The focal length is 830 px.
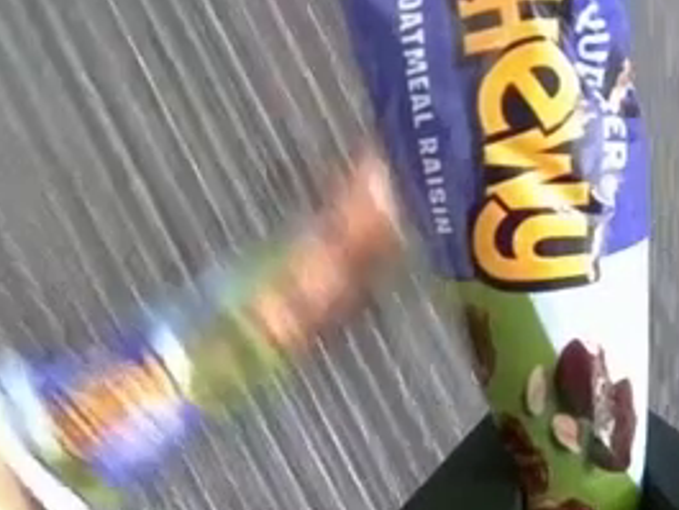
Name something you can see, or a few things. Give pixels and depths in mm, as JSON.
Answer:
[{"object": "granola bar", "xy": [521, 216], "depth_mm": 75}]

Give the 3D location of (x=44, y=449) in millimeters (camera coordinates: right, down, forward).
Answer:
(-74, 50, 225)

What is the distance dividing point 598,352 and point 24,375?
186 mm

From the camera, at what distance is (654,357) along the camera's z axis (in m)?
0.205

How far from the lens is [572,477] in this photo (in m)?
0.076

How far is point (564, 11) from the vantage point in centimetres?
7.5

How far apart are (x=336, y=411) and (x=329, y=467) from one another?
0.048 ft

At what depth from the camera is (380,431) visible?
213mm

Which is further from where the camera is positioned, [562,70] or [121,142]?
[121,142]

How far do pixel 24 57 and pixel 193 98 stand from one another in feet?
0.147

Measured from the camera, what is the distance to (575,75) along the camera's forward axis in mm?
75

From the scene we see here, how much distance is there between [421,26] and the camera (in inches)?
3.08

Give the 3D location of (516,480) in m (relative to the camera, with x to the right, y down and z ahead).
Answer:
(0.017, 0.022, 0.078)

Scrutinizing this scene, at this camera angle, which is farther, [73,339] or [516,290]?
[73,339]

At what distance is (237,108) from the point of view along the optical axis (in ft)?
0.737

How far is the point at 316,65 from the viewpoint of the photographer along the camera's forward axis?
0.730ft

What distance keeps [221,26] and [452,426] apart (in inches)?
4.69
